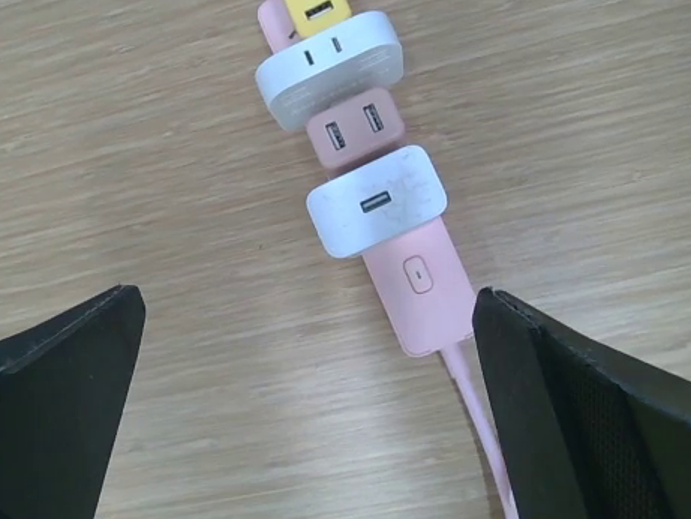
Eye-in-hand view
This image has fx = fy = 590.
how far away is the spot at pixel (445, 329) from the camera in this shot
[m] Roughly is fine.
0.29
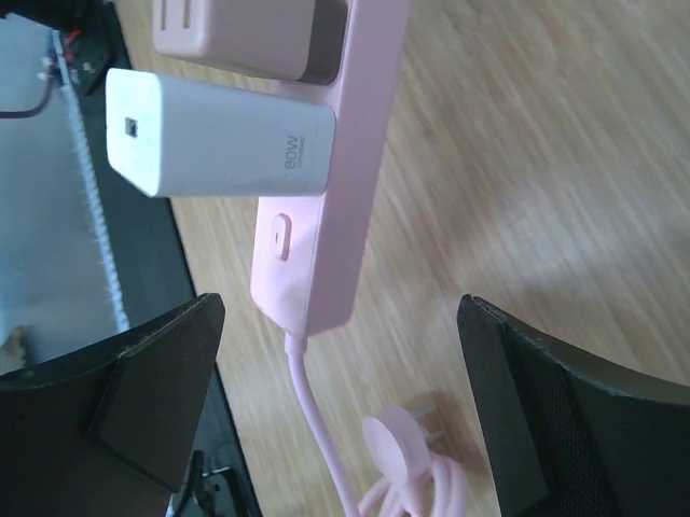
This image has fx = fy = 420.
how far away is the spot at pixel (196, 214) from the camera in this shot
[m] Roughly is fine.
0.35
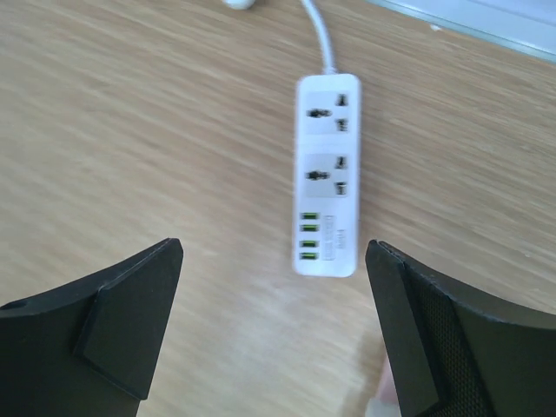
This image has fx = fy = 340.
how far away is the spot at pixel (38, 300) from the camera in this shot
[m] Roughly is fine.
0.08
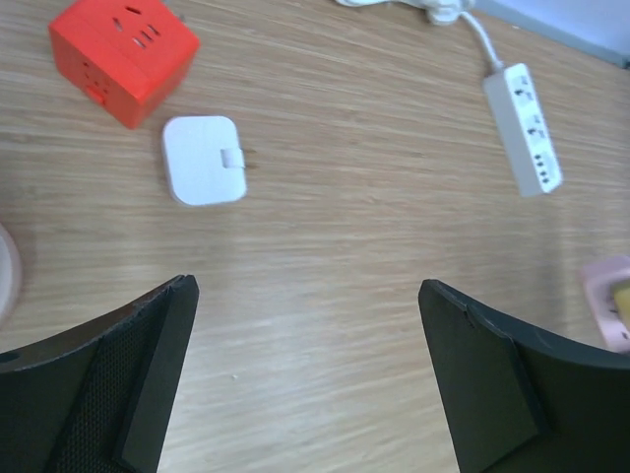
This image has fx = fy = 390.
how far away is the spot at pixel (38, 267) from the camera in this shot
[m] Roughly is fine.
0.24
